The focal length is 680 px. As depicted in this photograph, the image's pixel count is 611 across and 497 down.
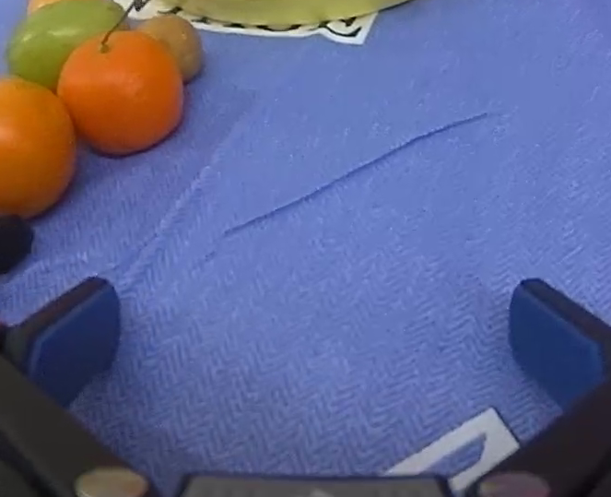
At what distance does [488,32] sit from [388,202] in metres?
0.095

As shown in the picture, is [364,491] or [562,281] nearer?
[364,491]

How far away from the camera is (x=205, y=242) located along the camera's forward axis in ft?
0.618

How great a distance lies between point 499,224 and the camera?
182 millimetres

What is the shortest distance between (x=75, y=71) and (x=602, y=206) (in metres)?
0.164

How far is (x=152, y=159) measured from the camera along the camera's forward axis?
0.214 meters

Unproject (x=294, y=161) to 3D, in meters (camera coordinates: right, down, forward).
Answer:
(-0.003, -0.026, 0.207)

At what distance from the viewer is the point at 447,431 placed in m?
0.142

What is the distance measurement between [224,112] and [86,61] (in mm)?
50

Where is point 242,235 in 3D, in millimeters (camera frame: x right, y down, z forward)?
(-17, -3, 189)

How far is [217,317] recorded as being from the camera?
0.561ft

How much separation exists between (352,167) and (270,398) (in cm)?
7.9

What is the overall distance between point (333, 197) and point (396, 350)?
0.178ft

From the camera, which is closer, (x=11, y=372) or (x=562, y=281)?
(x=11, y=372)

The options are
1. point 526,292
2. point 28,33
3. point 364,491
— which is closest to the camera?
point 364,491

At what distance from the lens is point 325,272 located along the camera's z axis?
0.178 m

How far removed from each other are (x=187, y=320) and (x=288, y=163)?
0.061 meters

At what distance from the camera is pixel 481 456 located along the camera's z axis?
5.39 inches

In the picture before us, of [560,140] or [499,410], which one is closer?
[499,410]

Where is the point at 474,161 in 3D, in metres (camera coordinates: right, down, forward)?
(0.050, -0.025, 0.199)

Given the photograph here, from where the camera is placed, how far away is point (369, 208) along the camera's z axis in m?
0.191

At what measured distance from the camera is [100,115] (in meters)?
0.203

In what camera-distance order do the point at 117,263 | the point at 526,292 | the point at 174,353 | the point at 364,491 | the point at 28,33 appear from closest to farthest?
the point at 364,491
the point at 526,292
the point at 174,353
the point at 117,263
the point at 28,33
